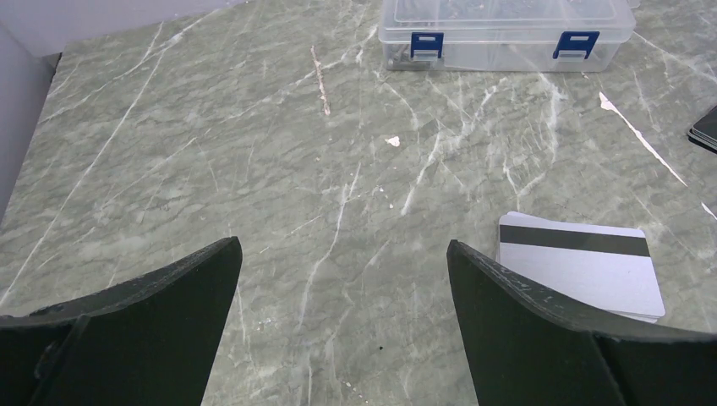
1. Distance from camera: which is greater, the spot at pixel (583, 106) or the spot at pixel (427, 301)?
The spot at pixel (583, 106)
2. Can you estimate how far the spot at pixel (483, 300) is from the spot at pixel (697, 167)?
259 millimeters
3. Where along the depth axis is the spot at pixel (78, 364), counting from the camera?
64 millimeters
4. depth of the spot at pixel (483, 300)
107 millimeters
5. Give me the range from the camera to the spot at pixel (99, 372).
69 millimeters
